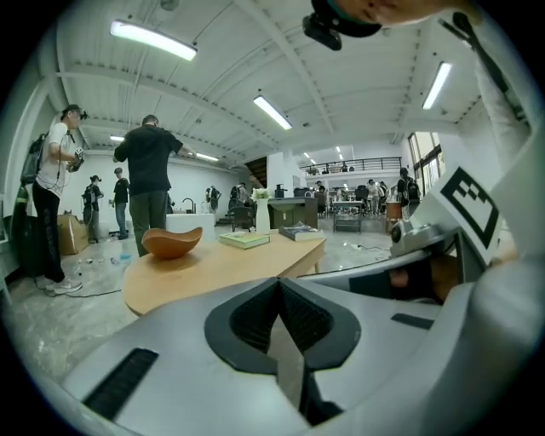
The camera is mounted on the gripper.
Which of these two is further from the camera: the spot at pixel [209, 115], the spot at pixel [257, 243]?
The spot at pixel [209, 115] is the more distant one.
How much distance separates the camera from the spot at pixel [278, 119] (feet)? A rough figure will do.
I'd estimate 8 feet.
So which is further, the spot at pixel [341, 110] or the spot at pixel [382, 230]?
The spot at pixel [382, 230] is deeper.
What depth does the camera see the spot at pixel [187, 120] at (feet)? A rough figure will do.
I'd estimate 8 feet.
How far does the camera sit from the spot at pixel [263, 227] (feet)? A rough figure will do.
It's 3 feet away.
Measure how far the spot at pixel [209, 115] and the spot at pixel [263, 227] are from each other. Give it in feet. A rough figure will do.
roughly 11 feet
